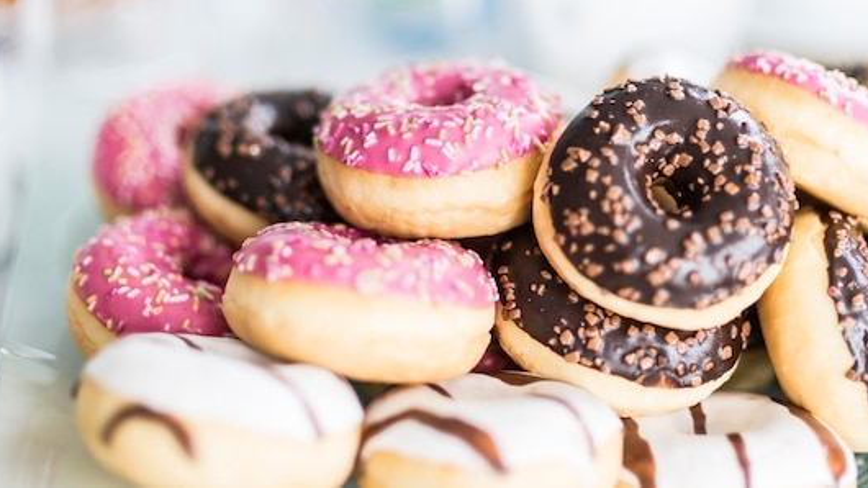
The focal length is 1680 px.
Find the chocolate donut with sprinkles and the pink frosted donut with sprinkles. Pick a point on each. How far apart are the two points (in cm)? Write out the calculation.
Chocolate donut with sprinkles: pixel (665, 205), depth ≈ 56.9 cm
Pink frosted donut with sprinkles: pixel (362, 303), depth ≈ 51.0 cm
Gap across the image ≈ 10.4 cm
Depth gap = 56.9 − 51.0 = 5.9 cm
Straight-line distance = √(gap across the image² + depth gap²) = √(10.4² + 5.9²) = 12.0 cm
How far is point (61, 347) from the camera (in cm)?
58.4
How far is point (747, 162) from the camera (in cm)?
53.8
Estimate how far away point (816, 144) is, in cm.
56.0
